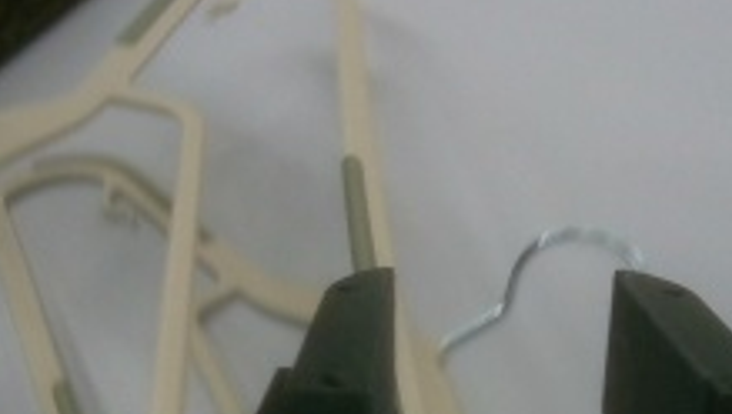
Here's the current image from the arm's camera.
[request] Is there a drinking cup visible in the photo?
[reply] No, there is not.
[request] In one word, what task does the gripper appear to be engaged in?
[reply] Grasping
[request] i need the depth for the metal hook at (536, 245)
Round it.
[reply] About 27 cm
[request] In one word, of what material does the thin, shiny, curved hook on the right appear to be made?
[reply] Metal
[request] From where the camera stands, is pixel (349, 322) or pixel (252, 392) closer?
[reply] Pixel (349, 322)
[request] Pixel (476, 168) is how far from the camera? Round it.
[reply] About 30 cm
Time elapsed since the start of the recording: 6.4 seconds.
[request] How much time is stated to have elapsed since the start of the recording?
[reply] 6.4 seconds
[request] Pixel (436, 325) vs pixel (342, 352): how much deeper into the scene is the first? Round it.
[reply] About 17 cm
